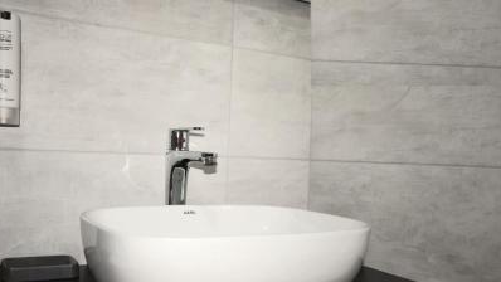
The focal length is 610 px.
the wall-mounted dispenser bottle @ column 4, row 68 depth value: 41.8 in
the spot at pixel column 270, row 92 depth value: 55.3 in
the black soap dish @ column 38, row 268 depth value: 41.5 in
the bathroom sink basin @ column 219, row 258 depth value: 33.1 in
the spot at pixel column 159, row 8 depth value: 49.0 in
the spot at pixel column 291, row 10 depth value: 56.0 in
